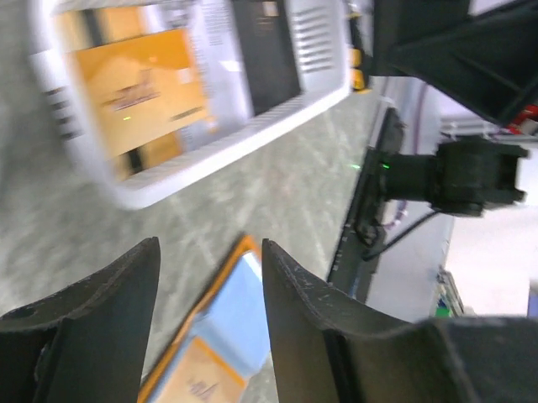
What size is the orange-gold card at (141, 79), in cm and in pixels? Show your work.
Physical size ≈ 5.4 cm
Endpoints: (129, 40), (159, 137)
Size in the image = √((159 - 129)² + (137 - 40)²) = 102 px
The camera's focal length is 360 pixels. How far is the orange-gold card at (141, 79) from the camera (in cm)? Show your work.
Depth = focal length · physical size / size in the image = 360 · 5.4 / 102 = 19.1 cm
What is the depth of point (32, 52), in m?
0.17
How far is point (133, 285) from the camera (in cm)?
10.4
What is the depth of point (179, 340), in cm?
25.3
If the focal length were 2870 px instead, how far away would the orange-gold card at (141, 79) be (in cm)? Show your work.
Depth = focal length · physical size / size in the image = 2870 · 5.4 / 102 = 151.9 cm
